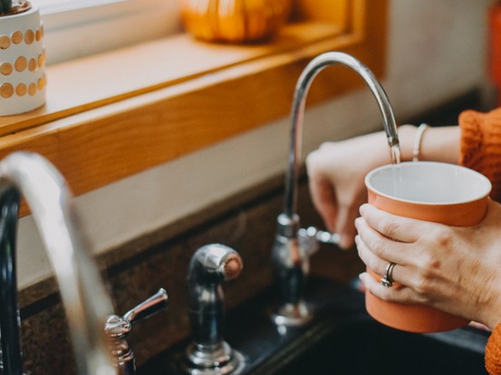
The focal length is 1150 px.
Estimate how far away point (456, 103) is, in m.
1.345
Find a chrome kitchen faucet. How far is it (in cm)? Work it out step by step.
Position in the image: (288, 220)
Edge pixels: (277, 323), (345, 54)
Size in pixels = √((345 − 277)² + (323 − 54)²) = 277 px
Physical size ≈ 23.2 cm
Depth = focal length × physical size ÷ size in pixels = 1150 × 23.2 ÷ 277 = 96.3 cm
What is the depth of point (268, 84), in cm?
99.1
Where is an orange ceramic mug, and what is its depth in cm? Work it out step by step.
Position in the image: (432, 206)
Edge pixels: (409, 330), (434, 163)
Size in pixels = √((434 − 409)² + (330 − 163)²) = 169 px
Physical size ≈ 12.2 cm
Depth = focal length × physical size ÷ size in pixels = 1150 × 12.2 ÷ 169 = 83.0 cm
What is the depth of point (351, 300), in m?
1.013
